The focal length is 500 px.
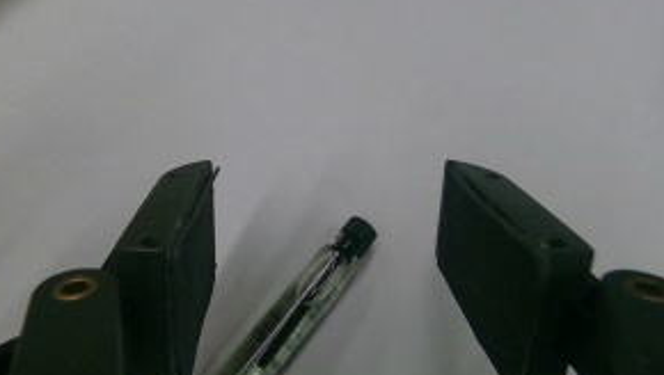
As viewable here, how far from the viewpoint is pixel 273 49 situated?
16.4 centimetres

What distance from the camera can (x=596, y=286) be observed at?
72 mm

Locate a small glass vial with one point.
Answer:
[301,314]

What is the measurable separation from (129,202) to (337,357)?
6.8 centimetres

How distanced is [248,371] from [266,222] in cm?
3.9

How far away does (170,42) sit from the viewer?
0.525ft

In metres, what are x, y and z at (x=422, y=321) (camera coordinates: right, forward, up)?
(0.022, 0.127, -0.033)

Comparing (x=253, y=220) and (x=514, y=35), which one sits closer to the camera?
(x=253, y=220)

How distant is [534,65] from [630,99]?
3.1 cm

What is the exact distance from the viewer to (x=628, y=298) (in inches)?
2.69

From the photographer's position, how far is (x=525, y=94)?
0.167 metres

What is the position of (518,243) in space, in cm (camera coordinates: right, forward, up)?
(2.7, 7.7, -0.8)

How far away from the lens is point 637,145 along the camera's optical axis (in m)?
0.163

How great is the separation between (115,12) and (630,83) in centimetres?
17.6

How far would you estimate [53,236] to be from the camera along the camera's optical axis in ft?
0.406

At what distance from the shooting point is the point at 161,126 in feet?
0.473

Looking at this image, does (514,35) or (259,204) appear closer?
(259,204)

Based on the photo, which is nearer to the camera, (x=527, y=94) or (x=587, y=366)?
(x=587, y=366)
